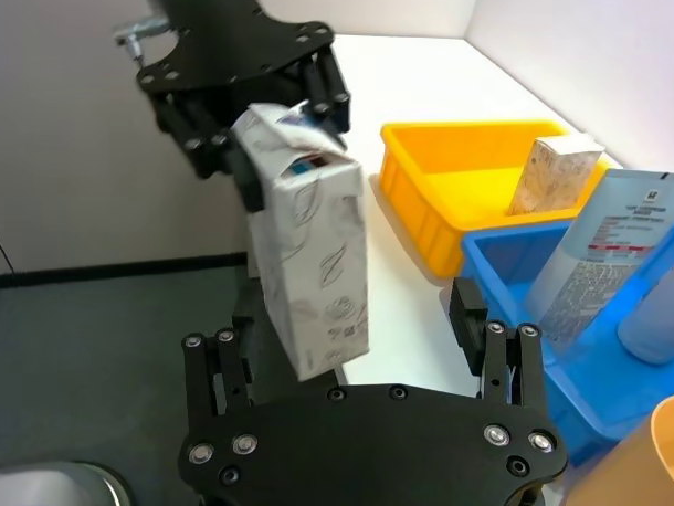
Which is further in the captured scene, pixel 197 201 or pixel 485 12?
pixel 197 201

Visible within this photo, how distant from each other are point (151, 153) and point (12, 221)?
414mm

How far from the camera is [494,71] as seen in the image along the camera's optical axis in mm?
831

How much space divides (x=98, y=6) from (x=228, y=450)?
943mm

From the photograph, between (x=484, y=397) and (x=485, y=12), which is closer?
(x=484, y=397)

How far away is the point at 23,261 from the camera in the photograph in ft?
3.91

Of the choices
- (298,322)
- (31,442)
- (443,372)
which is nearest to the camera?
(298,322)

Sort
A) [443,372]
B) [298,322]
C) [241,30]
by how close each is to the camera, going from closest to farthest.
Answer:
[298,322]
[241,30]
[443,372]

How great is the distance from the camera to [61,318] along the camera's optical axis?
46.20 inches

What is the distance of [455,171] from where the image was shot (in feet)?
1.85

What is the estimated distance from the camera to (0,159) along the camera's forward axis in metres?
0.97

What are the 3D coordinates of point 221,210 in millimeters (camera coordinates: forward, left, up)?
(1195, 317, 117)

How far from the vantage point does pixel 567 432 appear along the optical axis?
273mm

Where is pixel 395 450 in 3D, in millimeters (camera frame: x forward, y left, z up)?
(107, -14, -49)

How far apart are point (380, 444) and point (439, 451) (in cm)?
1.4

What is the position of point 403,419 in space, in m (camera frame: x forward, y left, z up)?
(0.114, -0.018, -0.044)

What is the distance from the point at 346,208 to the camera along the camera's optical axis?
15.6 centimetres

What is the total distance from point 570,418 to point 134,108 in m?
0.99

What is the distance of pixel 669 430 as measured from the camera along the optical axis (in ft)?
0.86

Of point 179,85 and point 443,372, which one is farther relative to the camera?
point 443,372

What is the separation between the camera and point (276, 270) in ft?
0.55

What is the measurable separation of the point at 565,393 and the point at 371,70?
68.6cm

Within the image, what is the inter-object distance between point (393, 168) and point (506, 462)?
1.329ft
